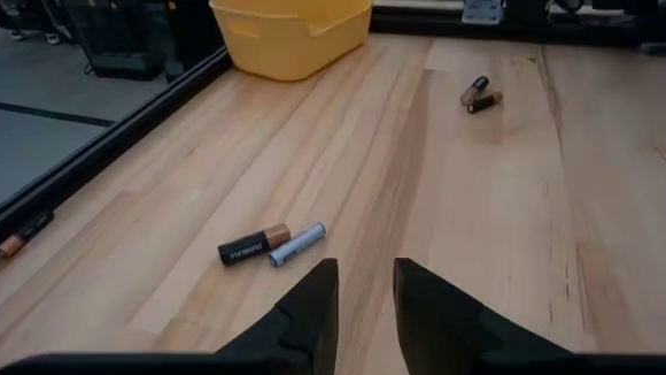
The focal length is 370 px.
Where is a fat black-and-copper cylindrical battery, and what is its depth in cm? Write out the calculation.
Position in the image: (261, 242)
Edge pixels: (221, 256), (290, 231)
Apparent span = sqrt((290 - 221)**2 + (256 - 231)**2) = 73 px
True span ~ 4.8 cm
Depth = focal length * true span / apparent span = 370 * 4.8 / 73 = 24.3 cm
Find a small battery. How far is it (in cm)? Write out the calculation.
Position in the image: (311, 235)
Edge pixels: (271, 262), (324, 227)
Apparent span = sqrt((324 - 271)**2 + (262 - 227)**2) = 64 px
True span ~ 4.3 cm
Depth = focal length * true span / apparent span = 370 * 4.3 / 64 = 24.9 cm
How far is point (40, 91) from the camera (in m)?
2.43
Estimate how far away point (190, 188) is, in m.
0.31
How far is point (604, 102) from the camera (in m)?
0.38
